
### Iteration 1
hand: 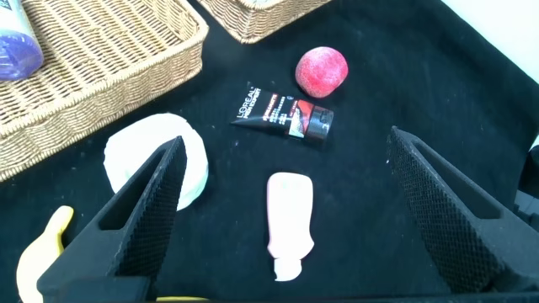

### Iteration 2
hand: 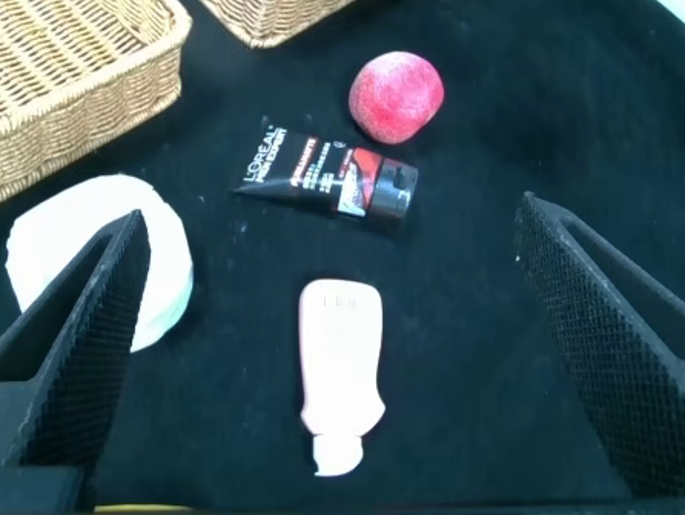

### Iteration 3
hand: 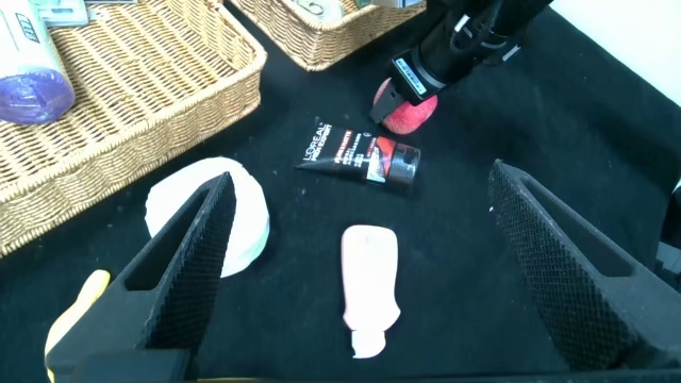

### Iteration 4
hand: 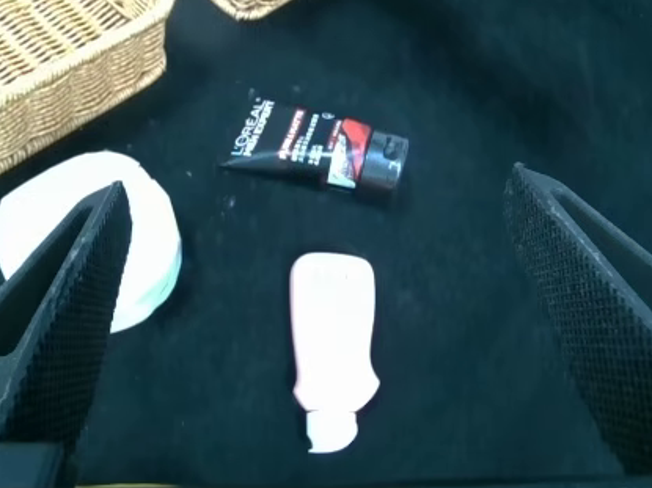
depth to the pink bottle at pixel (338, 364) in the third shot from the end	30cm
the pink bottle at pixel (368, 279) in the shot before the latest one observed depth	31cm
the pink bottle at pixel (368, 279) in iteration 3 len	11cm
